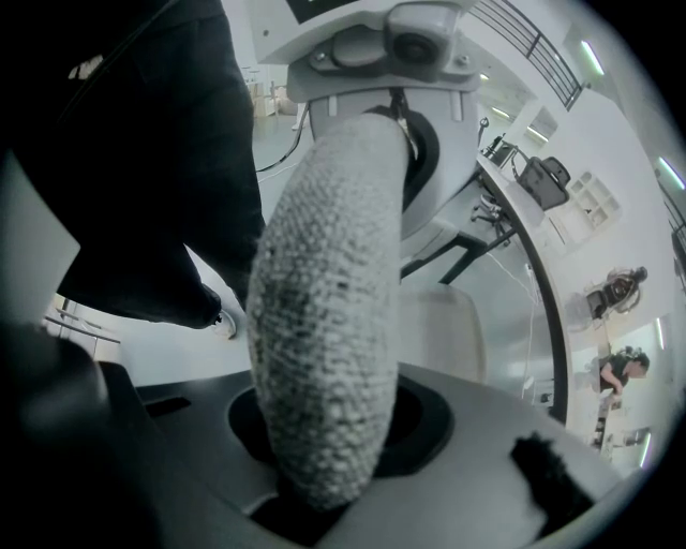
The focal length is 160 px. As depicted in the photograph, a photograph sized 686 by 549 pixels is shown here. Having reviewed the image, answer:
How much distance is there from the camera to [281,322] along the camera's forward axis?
0.073 m

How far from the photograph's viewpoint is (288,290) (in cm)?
7.2

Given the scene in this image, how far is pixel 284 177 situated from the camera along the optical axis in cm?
127.5

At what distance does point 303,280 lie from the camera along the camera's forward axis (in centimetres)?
7.0

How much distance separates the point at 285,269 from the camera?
2.86 inches

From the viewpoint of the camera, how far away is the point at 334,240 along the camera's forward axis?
7.1 centimetres

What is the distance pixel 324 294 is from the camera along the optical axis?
0.228 feet

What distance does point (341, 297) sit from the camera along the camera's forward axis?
7.0 cm

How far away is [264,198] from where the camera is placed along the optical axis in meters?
1.141
